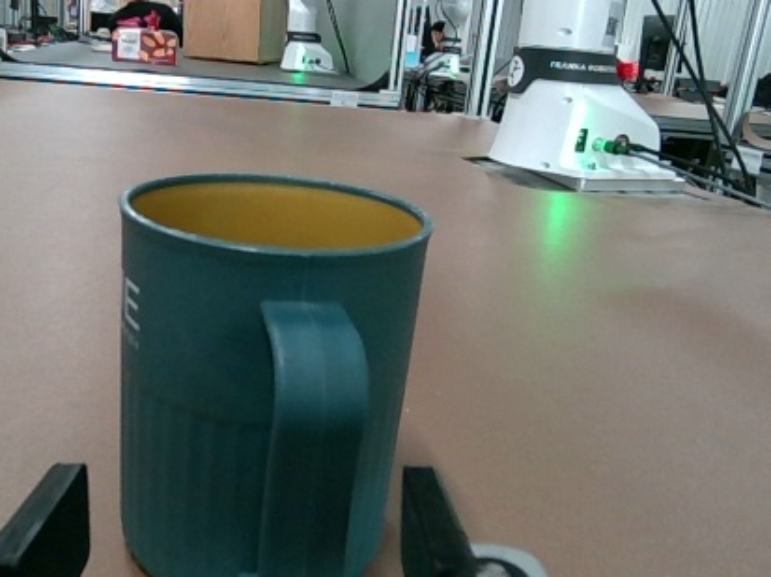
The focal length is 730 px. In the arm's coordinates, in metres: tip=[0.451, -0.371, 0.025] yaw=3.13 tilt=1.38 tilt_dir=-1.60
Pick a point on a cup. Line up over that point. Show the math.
Cup: pixel (228, 396)
Spot straight below the gripper: (246, 492)
Offset right in the picture ~ -0.005 m
Offset up in the picture ~ -0.002 m
Picture right, in the arm's axes = (cos(yaw), sin(yaw)) = (cos(3.13), sin(3.13)) = (-1.000, 0.012)
Picture up, in the arm's axes = (-sin(yaw), cos(yaw)) = (-0.012, -1.000)
Move = offset right * picture right + offset up * picture up = -0.005 * (-1.000, 0.012) + (-0.002) * (-0.012, -1.000) = (0.005, 0.002) m
Target = tip + move = (0.451, -0.371) + (0.005, 0.002) = (0.456, -0.369) m
Length of the move = sqrt(0.005**2 + 0.002**2) = 0.005 m
Lined up to begin with (within 0.02 m)? 0.005 < 0.02, so yes
